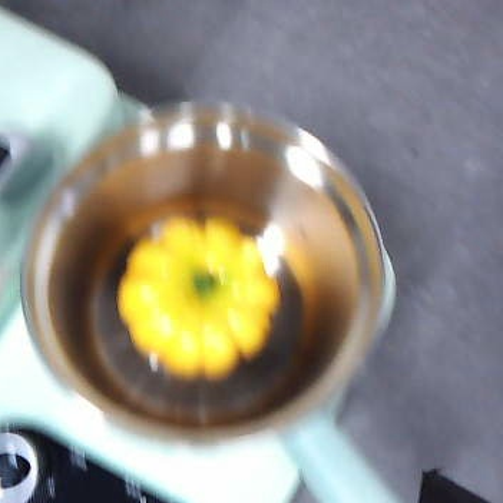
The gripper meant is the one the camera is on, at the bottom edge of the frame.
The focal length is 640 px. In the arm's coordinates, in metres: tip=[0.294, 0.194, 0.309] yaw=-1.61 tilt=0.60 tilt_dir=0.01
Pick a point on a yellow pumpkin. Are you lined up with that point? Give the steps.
Yellow pumpkin: at (198, 293)
Going straight down, the gripper lands at: (205, 492)
Error right in the picture: about -0.004 m
Error up in the picture: about 0.093 m
Picture right, in the arm's axes = (cos(yaw), sin(yaw)) = (cos(-1.61), sin(-1.61)) = (-0.039, -0.999)
Picture up, in the arm's axes = (-sin(yaw), cos(yaw)) = (0.999, -0.039)
Move = error right * picture right + error up * picture up = -0.004 * (-0.039, -0.999) + 0.093 * (0.999, -0.039) = (0.093, 0.000) m
New position = tip + move = (0.294, 0.194) + (0.093, 0.000) = (0.387, 0.194) m
Length of the move = sqrt(0.093^2 + 0.000^2) = 0.093 m
Lined up (within 0.02 m)? 0.093 >= 0.02, so no
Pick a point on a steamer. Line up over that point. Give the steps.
Steamer: at (103, 350)
Going straight down, the gripper lands at: (205, 492)
Error right in the picture: about -0.049 m
Error up in the picture: about 0.067 m
Picture right, in the arm's axes = (cos(yaw), sin(yaw)) = (cos(-1.61), sin(-1.61)) = (-0.039, -0.999)
Picture up, in the arm's axes = (-sin(yaw), cos(yaw)) = (0.999, -0.039)
Move = error right * picture right + error up * picture up = -0.049 * (-0.039, -0.999) + 0.067 * (0.999, -0.039) = (0.069, 0.046) m
New position = tip + move = (0.294, 0.194) + (0.069, 0.046) = (0.363, 0.240) m
Length of the move = sqrt(0.069^2 + 0.046^2) = 0.083 m
Lined up before the move (within 0.02 m)? 0.083 >= 0.02, so no
